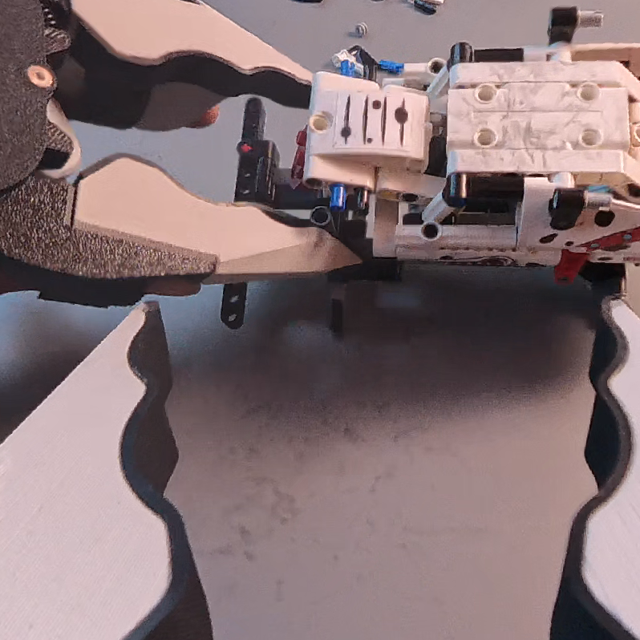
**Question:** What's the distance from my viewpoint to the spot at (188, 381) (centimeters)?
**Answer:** I'd estimate 26.3 centimeters.

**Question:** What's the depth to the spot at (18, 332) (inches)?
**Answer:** Approximately 11.3 inches.

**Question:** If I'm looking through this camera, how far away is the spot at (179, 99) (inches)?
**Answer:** About 9.6 inches.

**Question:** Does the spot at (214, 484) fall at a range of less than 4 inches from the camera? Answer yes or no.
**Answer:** No.

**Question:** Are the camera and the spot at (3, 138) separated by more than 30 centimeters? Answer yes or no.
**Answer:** No.

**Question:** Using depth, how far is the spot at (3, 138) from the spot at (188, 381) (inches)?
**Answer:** roughly 4.6 inches

